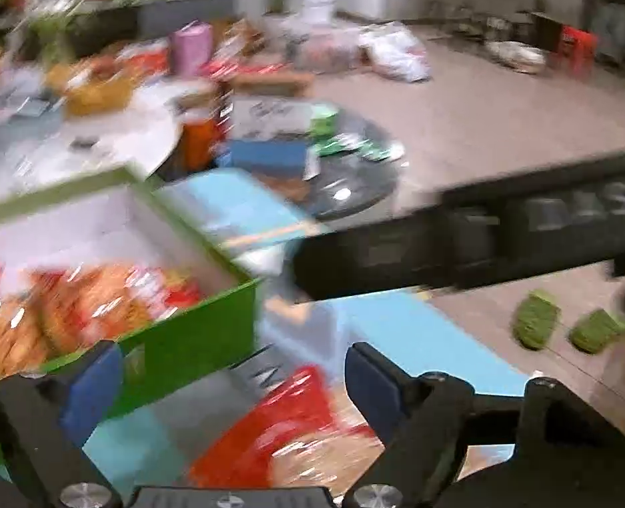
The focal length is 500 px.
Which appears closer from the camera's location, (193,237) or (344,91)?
(193,237)

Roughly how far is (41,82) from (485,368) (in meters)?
0.966

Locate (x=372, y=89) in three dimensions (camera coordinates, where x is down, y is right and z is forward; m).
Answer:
(-0.916, 0.356, 2.694)

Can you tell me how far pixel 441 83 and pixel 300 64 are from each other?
0.937 metres

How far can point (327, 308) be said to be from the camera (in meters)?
0.411

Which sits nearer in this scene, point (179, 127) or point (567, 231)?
point (567, 231)

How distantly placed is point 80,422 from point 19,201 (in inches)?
13.90

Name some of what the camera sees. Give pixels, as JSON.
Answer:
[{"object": "red snack bag", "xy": [284, 431]}]

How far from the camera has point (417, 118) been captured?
240.0cm

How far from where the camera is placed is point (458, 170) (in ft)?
6.432

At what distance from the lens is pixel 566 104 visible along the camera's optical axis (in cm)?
306.9

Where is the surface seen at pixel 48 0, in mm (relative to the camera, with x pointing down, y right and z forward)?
(-1280, -1279, 2009)

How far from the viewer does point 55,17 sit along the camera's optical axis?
98.6cm

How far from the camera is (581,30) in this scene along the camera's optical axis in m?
4.117

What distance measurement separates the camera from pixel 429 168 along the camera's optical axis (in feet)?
6.344

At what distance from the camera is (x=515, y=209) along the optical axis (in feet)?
0.257

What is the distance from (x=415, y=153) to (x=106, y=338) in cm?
191.0

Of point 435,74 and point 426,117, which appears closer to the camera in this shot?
point 426,117
